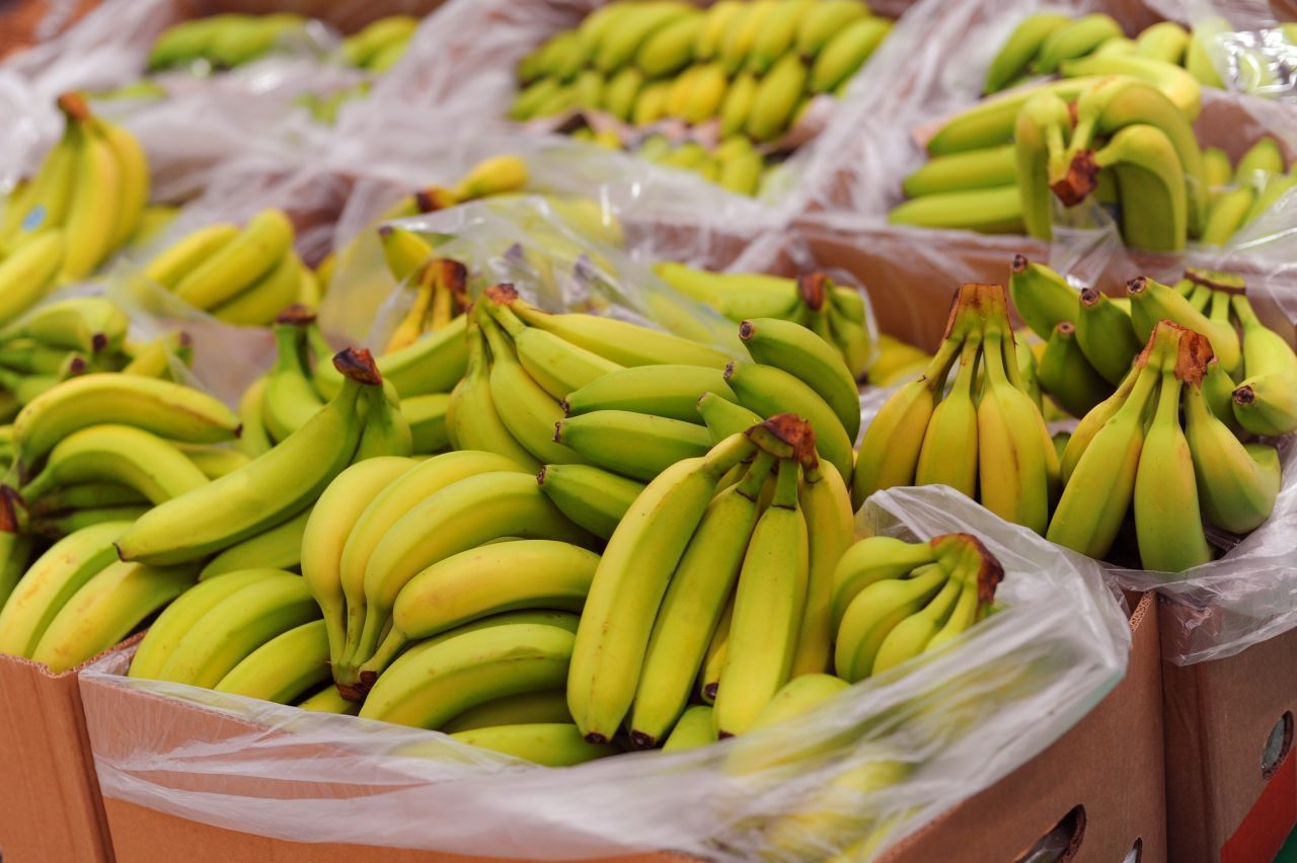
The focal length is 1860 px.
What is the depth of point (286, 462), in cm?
115.1
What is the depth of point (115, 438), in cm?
127.2
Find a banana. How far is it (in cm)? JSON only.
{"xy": [638, 585], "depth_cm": 97.4}
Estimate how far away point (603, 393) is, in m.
1.07
